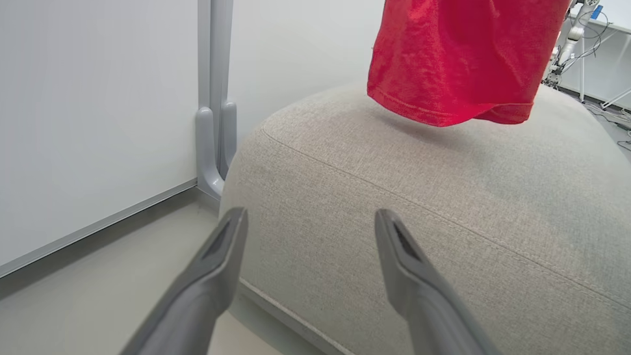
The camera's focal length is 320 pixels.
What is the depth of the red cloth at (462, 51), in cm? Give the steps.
Real size: about 16.9 cm
Edges: (373, 51), (551, 51)
Size in the image = 551 - 373 = 178 px
Depth = focal length * real size / size in the image = 320 * 16.9 / 178 = 30.4 cm
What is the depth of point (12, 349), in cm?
41.6
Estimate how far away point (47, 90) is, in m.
0.39
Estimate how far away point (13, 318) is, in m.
0.45
